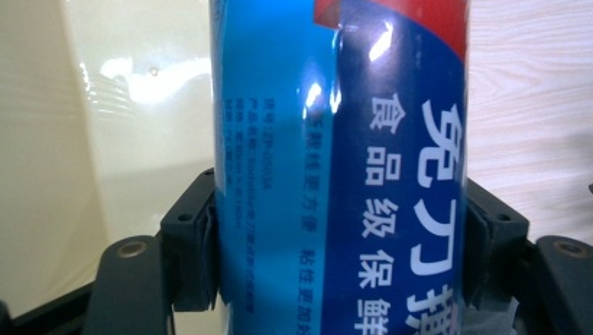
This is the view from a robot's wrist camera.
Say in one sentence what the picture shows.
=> The picture shows a close-up of a blue package with white Chinese characters between two black gripper jaws, with cream and pale wood-grain surfaces behind it.
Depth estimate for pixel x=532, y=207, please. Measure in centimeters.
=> approx. 43.2 centimeters
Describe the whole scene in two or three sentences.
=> A blue package with white Chinese lettering and a patch of red at the top stands out in the middle of the view, between the black jaws of a gripper. To the left is a glossy cream-coloured surface with bright reflections, and to the right is a pale surface with a wood-grain look.
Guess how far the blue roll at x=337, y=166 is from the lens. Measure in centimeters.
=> approx. 5.6 centimeters
